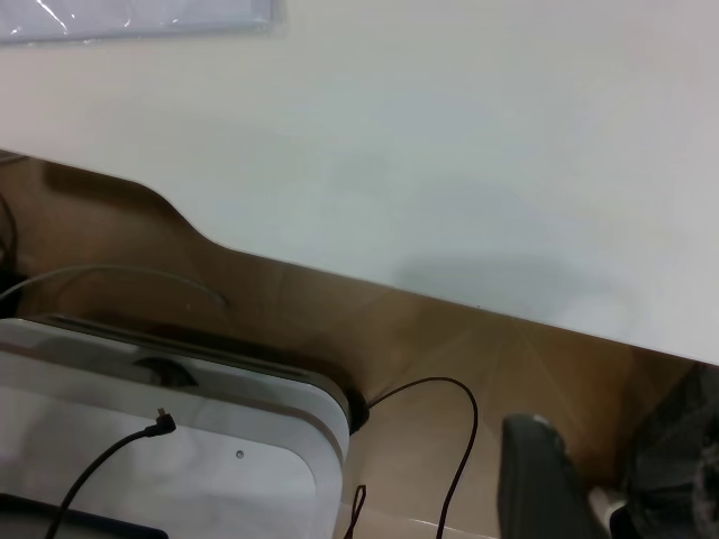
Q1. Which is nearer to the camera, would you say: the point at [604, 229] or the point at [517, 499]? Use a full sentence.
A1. Measured from the camera, the closer of the point at [604, 229] and the point at [517, 499] is the point at [517, 499].

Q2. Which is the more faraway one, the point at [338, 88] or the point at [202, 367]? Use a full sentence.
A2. Out of the point at [338, 88] and the point at [202, 367], the one further from the camera is the point at [202, 367].

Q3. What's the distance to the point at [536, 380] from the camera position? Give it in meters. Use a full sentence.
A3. From the viewpoint of this photo, the point at [536, 380] is 1.230 m away.

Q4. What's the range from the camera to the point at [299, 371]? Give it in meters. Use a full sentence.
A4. The camera sees the point at [299, 371] at a depth of 1.175 m.

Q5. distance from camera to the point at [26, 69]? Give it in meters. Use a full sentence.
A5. Looking through the camera, the point at [26, 69] is about 0.405 m away.

